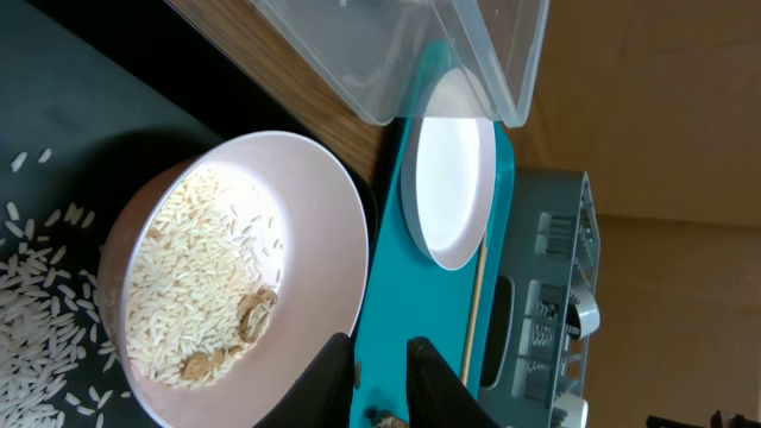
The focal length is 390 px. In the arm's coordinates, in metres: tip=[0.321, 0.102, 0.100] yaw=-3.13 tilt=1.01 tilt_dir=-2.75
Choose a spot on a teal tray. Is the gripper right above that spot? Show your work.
Teal tray: pixel (419, 295)
Where the gripper would land: (163, 277)
Error right in the picture ≈ 0.236 m
Error up in the picture ≈ -0.080 m
Picture right, in the arm's axes = (cos(yaw), sin(yaw)) = (cos(-3.13), sin(-3.13)) = (-1.000, -0.012)
Picture up, in the arm's axes = (-sin(yaw), cos(yaw)) = (0.012, -1.000)
Move = error right · picture right + error up · picture up = 0.236 · (-1.000, -0.012) + (-0.080) · (0.012, -1.000) = (-0.237, 0.077) m
Target = tip + move = (0.321, 0.102) + (-0.237, 0.077) = (0.084, 0.179) m
Distance to move = √((-0.237)² + 0.077²) = 0.249 m
Lined up (within 0.02 m)? 0.249 ≥ 0.02, so no
